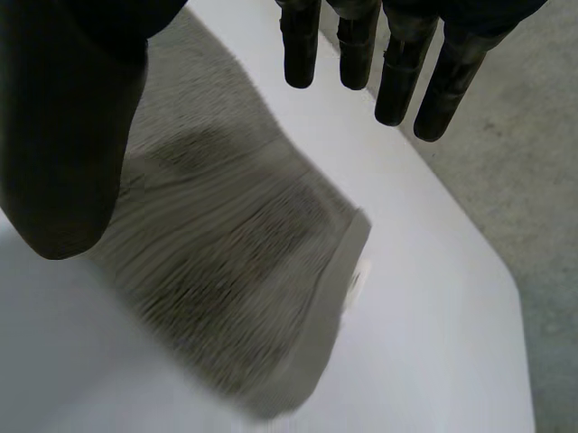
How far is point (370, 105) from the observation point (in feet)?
1.845

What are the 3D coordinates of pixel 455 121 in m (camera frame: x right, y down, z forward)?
(0.260, -0.142, 0.542)

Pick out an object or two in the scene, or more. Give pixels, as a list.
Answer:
- small white label (357,275)

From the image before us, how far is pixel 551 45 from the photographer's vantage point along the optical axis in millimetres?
460

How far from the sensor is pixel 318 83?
48.0cm

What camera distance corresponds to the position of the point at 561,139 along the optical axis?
0.489 m

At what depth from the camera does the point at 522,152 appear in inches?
20.33

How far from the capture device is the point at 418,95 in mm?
555

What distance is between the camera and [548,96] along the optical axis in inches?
18.85

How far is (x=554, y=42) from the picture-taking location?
0.458 meters
